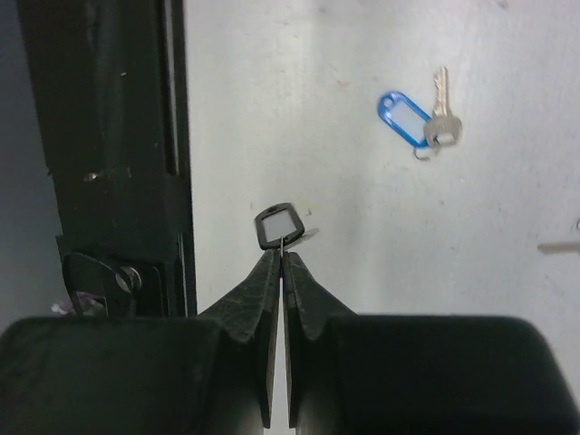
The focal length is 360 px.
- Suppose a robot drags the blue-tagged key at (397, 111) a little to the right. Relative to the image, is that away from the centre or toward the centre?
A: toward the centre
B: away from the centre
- B
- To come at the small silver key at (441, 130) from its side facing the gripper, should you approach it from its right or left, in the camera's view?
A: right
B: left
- B
